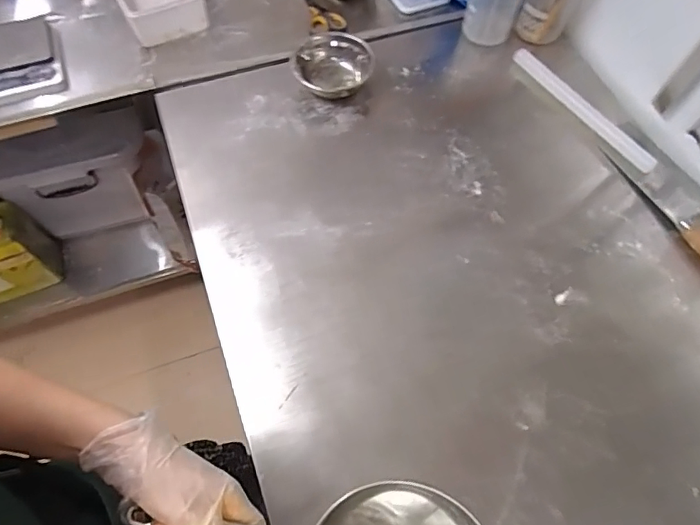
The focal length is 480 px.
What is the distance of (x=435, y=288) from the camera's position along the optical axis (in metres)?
0.715

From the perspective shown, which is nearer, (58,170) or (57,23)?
(57,23)

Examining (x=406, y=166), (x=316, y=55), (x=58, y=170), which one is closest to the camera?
(x=406, y=166)

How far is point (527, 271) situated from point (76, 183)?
3.531 feet

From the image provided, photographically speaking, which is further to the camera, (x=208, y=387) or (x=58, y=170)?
(x=208, y=387)

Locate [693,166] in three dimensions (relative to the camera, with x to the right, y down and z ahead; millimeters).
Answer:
(555, -155, 800)

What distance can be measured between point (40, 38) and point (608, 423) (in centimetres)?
112.6

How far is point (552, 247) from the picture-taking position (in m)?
0.756

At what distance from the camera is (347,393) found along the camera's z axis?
648 millimetres

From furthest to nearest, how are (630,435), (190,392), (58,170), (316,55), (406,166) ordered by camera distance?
(190,392), (58,170), (316,55), (406,166), (630,435)

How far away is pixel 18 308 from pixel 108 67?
2.656 feet

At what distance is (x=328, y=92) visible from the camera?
86.0 cm

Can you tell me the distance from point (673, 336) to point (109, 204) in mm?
1330

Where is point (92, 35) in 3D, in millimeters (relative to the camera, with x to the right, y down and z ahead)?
(-499, -440, 920)

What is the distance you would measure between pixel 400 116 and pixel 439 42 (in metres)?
0.256

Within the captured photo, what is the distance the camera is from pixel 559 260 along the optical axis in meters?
0.748

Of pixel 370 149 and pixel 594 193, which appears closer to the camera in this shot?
pixel 370 149

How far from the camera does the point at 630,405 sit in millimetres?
651

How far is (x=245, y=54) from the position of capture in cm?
91.3

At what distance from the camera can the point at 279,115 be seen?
33.39 inches

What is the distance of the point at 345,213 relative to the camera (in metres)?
0.761

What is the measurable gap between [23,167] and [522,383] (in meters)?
1.150

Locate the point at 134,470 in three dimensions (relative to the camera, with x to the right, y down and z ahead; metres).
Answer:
(-0.164, 0.158, 0.362)
